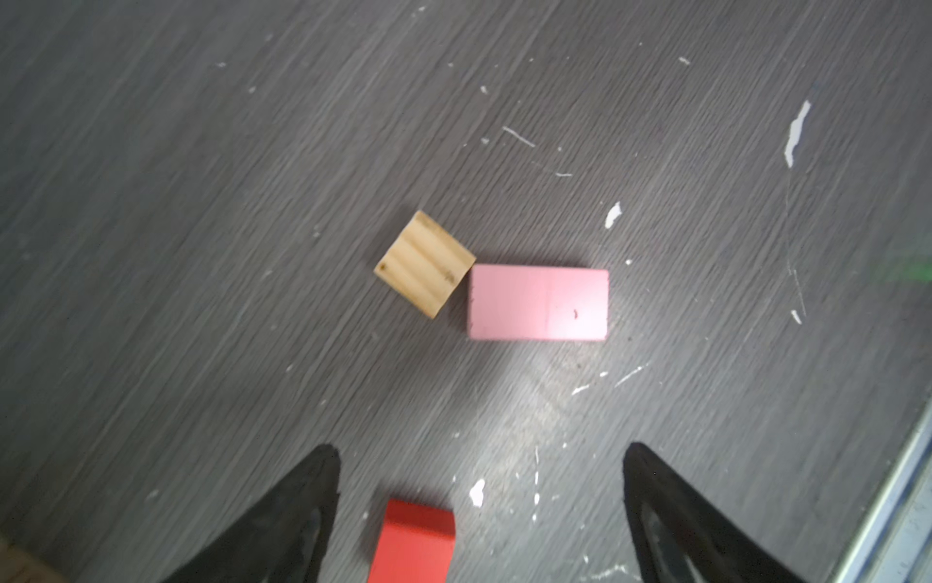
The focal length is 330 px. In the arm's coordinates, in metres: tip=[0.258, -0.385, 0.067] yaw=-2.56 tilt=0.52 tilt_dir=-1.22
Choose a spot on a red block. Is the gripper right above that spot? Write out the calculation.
Red block: at (416, 542)
Spot straight below the gripper: (457, 407)
Error right in the picture ~ -0.017 m
Error up in the picture ~ -0.045 m
Picture right, in the arm's axes = (cos(yaw), sin(yaw)) = (cos(-2.56), sin(-2.56)) = (-0.836, -0.549)
Picture up, in the arm's axes = (-sin(yaw), cos(yaw)) = (0.549, -0.836)
Move = error right * picture right + error up * picture up = -0.017 * (-0.836, -0.549) + (-0.045) * (0.549, -0.836) = (-0.010, 0.047) m
New position = tip + move = (0.258, -0.385) + (-0.010, 0.047) = (0.248, -0.338) m
Length of the move = sqrt((-0.010)**2 + 0.047**2) = 0.048 m
Lined up (within 0.02 m)? 0.048 >= 0.02, so no
